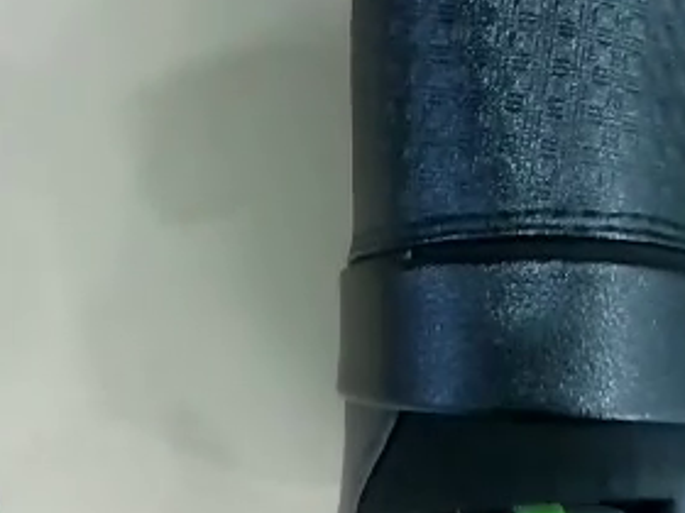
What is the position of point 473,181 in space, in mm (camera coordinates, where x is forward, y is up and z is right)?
(125, 10, 19)

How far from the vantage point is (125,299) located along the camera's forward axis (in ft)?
0.748

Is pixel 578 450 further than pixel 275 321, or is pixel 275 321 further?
pixel 275 321

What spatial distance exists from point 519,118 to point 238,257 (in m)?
0.110

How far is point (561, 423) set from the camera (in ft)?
0.386

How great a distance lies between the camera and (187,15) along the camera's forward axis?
0.182 m

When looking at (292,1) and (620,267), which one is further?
(292,1)

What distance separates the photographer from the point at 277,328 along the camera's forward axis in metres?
0.232

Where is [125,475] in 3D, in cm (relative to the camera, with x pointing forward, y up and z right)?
(27.1, -7.0, -6.7)

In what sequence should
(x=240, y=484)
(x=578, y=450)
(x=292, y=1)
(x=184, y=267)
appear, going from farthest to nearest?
(x=240, y=484) > (x=184, y=267) > (x=292, y=1) > (x=578, y=450)

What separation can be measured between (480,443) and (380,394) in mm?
18

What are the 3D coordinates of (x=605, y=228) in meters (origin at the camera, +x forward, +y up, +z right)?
(0.122, 0.003, 0.037)

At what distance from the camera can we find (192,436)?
258mm

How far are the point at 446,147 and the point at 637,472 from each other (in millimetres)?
53

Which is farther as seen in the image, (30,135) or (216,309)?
(216,309)

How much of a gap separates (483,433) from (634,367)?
0.075ft

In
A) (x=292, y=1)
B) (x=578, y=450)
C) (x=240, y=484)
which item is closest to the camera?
(x=578, y=450)

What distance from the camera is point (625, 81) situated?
122mm

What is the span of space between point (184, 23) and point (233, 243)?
0.057 m

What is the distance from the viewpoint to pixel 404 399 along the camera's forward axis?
4.96 inches

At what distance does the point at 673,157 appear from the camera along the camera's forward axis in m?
0.126

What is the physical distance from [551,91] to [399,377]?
0.046 meters

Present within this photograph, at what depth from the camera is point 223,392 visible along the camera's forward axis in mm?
246
